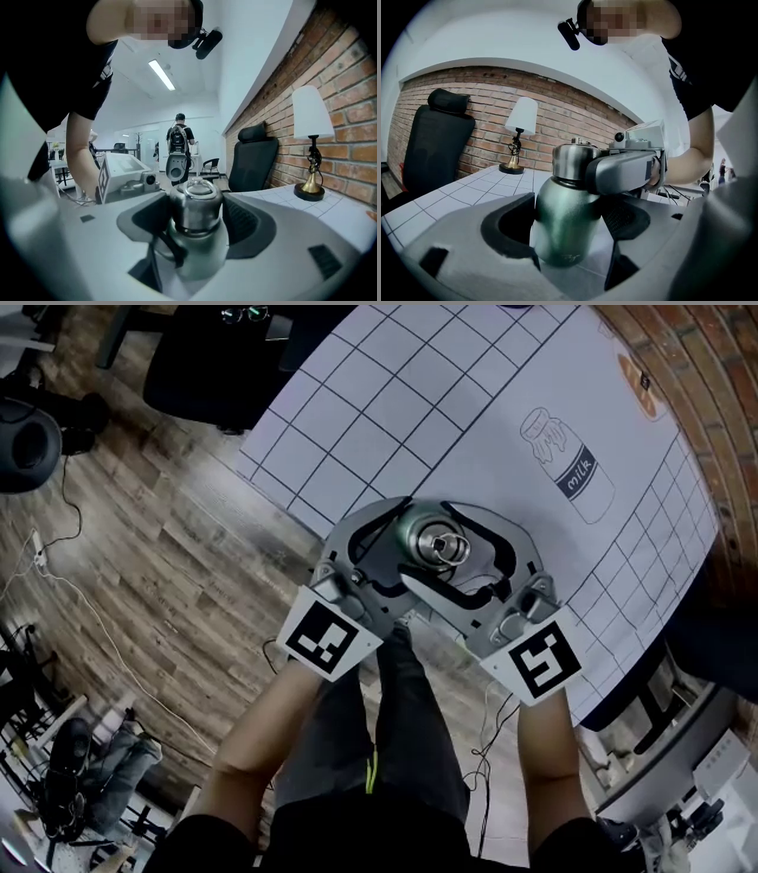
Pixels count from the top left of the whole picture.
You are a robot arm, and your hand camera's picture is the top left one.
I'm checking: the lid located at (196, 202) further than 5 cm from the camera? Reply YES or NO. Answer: YES
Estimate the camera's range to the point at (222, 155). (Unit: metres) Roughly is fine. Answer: Around 2.94 m.
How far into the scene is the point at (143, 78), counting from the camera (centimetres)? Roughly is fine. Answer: 225 cm, roughly.
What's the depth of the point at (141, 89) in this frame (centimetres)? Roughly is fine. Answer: 277 cm or so.
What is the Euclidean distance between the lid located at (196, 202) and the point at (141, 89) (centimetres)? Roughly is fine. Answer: 405 cm or so.
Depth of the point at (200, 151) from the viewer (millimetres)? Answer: It's roughly 3173 mm from the lens.
